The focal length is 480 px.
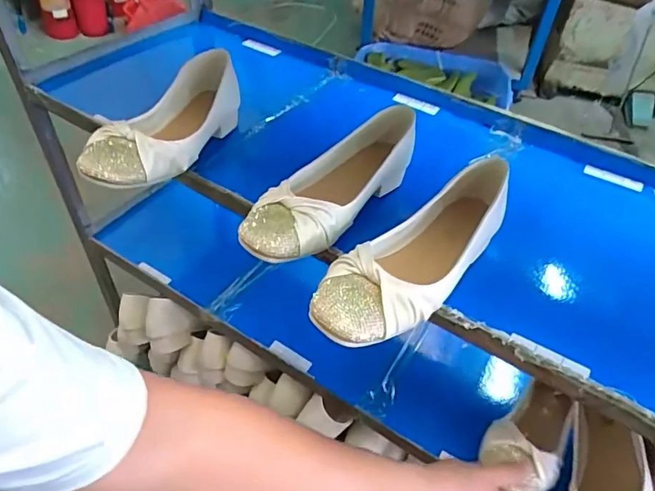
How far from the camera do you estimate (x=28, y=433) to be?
24.8 centimetres

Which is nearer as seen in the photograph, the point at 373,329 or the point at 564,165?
the point at 373,329

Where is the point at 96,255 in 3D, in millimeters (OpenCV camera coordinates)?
(-409, 17, 850)

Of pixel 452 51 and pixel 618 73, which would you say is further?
pixel 452 51

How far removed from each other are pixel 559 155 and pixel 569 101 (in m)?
1.550

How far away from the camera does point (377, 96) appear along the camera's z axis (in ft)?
2.348

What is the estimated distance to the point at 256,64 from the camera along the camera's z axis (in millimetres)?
835

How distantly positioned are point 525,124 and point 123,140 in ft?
1.669

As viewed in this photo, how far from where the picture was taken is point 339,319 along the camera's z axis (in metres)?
0.364

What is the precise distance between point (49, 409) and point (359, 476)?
262 millimetres

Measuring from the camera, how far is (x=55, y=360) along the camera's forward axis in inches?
10.56

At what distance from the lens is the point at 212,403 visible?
1.175 feet

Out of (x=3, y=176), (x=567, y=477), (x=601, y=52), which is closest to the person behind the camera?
(x=567, y=477)

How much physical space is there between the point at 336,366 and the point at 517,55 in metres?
1.686

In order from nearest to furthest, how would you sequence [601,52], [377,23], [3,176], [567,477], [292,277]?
1. [567,477]
2. [292,277]
3. [3,176]
4. [601,52]
5. [377,23]

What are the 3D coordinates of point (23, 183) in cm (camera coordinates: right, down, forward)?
(-96.7, -19.8, 153.0)

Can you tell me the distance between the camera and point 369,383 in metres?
0.743

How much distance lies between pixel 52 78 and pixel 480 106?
642 mm

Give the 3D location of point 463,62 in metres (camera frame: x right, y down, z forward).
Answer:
(0.564, -0.756, 1.981)

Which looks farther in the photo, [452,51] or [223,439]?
[452,51]

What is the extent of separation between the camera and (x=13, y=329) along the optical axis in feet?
0.806

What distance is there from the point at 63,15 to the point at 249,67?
61.62 inches

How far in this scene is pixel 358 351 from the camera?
0.780 m
